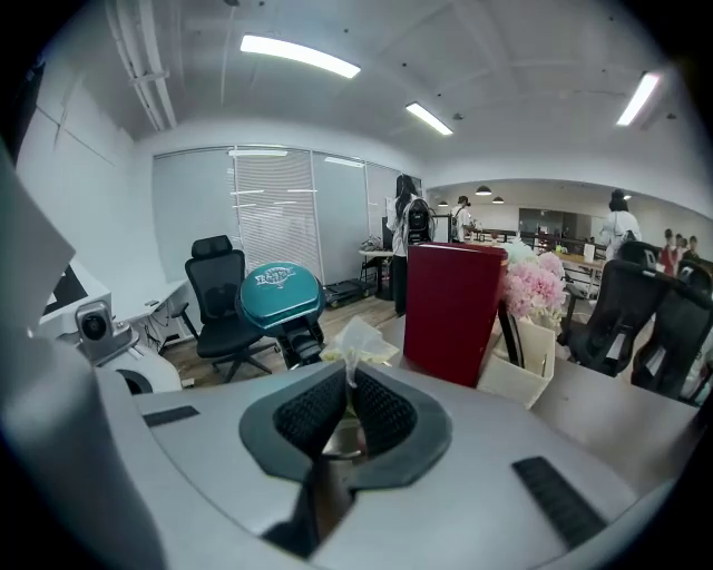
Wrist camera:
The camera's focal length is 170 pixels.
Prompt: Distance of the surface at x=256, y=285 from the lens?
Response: 15.6 centimeters.

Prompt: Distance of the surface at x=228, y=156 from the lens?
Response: 164.5 centimeters.

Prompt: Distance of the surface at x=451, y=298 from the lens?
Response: 27.3 centimeters.

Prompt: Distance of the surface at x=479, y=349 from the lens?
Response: 24.6 centimeters.

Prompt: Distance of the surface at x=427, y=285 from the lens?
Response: 31.0 centimeters.

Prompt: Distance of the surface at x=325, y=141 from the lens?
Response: 229.9 centimeters.

